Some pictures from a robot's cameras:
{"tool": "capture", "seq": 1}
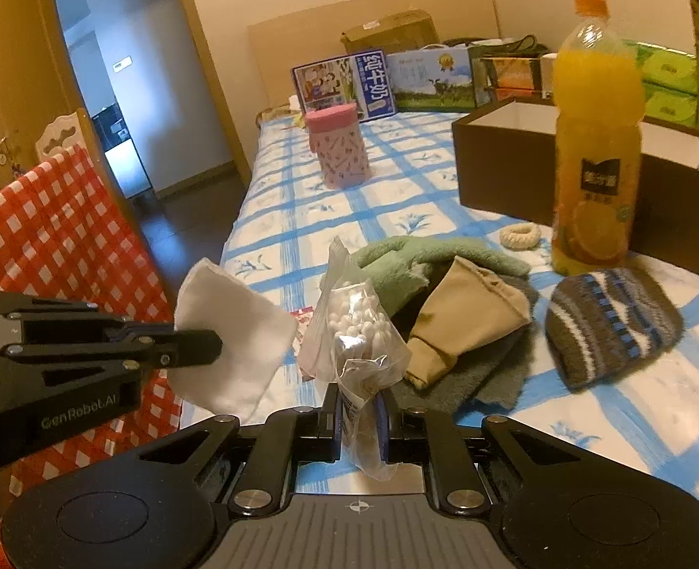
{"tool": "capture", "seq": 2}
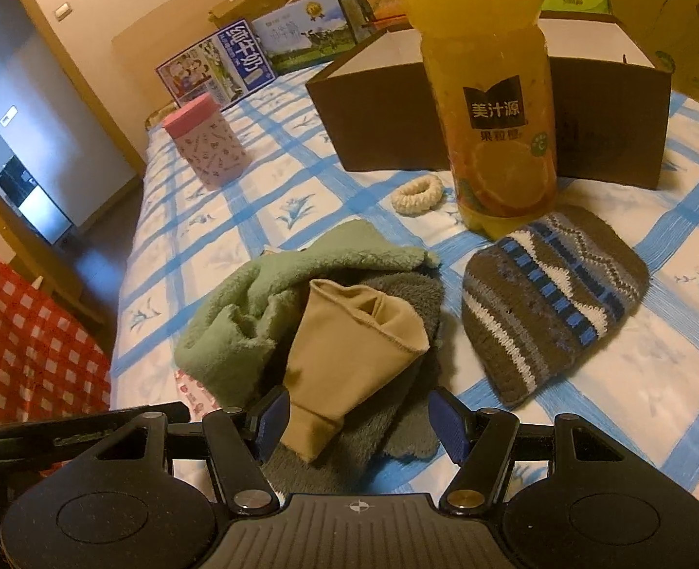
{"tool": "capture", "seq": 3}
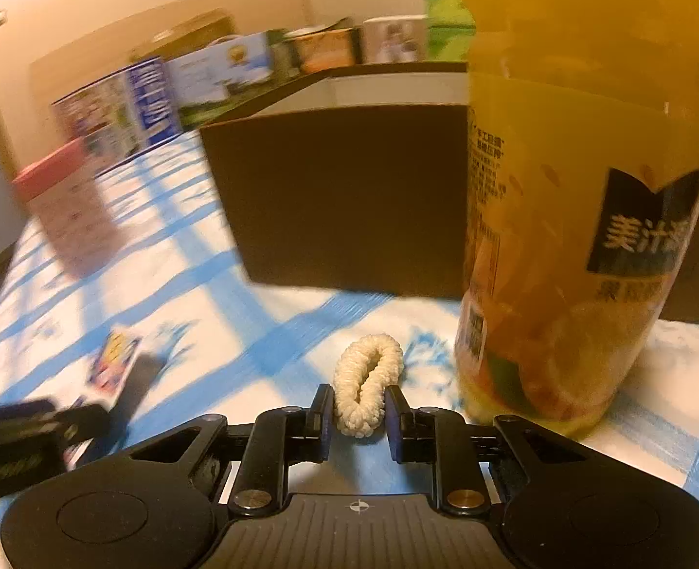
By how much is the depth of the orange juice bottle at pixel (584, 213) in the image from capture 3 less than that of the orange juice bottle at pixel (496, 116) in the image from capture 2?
11.9 cm
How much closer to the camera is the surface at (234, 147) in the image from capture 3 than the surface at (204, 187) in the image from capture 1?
265.2 cm
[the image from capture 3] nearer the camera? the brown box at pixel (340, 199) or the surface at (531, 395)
The surface at (531, 395)
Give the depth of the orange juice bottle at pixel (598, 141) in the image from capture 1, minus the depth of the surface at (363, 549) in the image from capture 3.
18.9 cm
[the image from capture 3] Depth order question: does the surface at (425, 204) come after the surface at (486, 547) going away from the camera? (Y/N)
Y
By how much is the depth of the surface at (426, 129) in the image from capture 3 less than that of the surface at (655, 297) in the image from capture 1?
8.7 cm
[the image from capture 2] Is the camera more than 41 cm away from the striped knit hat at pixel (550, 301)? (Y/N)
N
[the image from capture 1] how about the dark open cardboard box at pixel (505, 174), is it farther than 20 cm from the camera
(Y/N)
Y
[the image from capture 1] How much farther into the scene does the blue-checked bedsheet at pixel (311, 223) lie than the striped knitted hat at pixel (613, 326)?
Approximately 30.5 cm
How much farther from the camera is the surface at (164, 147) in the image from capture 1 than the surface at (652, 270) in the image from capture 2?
250.8 cm
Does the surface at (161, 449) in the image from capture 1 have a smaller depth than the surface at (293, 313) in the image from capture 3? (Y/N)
Y
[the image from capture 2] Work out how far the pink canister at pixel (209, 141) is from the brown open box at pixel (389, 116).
Approximately 29.5 cm
